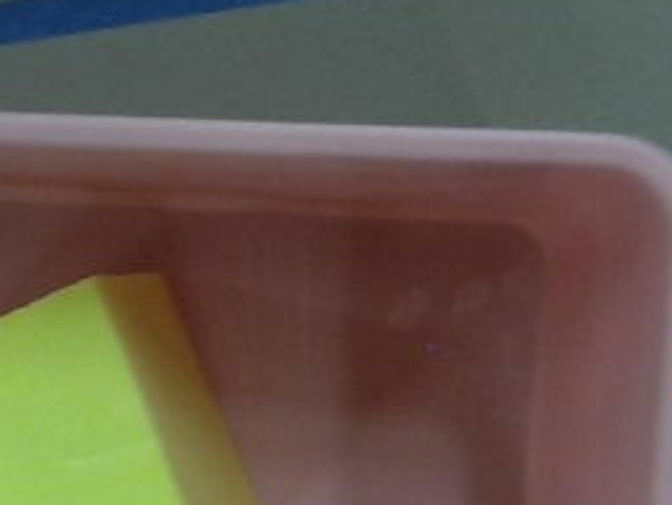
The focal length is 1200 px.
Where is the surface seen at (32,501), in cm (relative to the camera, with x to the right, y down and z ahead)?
(-5.5, 4.5, 21.3)

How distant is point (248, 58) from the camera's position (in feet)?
0.89

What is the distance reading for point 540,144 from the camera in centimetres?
16.7

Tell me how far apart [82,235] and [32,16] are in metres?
0.05

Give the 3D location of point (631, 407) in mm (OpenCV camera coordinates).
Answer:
(46, 24, 190)

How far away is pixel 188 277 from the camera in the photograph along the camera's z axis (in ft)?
0.89

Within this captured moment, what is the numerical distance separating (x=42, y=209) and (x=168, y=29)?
50 mm

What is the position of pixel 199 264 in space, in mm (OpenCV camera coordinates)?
(-31, 3, 271)

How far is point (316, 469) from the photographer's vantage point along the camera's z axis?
0.885 ft

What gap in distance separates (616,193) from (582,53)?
8.7 cm

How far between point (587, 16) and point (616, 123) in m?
0.02

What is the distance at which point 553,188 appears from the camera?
0.20 metres

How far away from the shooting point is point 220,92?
27.1cm

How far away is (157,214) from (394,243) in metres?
0.05

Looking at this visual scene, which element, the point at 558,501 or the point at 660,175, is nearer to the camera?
the point at 660,175

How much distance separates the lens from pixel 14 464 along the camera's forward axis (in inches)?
8.41

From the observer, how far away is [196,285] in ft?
0.89

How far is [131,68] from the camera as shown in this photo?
27.2 centimetres

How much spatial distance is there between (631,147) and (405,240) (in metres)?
0.10
